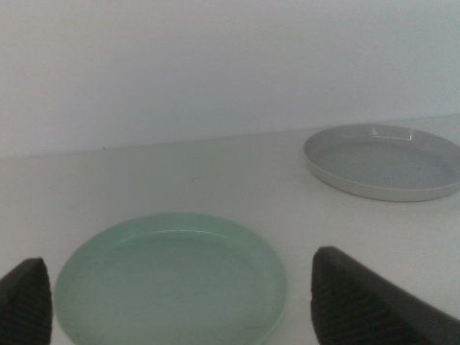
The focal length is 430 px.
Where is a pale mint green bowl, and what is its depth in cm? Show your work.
Pixel: (171, 278)
Opposite edges: (57, 278), (286, 278)
Apparent span = 286 - 57 = 229 px
Real span ≈ 18.7 cm
Distance from the camera = focal length × real span / apparent span = 430 × 18.7 / 229 = 35.1 cm
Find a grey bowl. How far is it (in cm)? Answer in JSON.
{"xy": [388, 160], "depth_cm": 56.8}
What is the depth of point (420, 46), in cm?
62.8
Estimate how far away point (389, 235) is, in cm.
41.9
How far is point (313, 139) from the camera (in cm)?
61.4
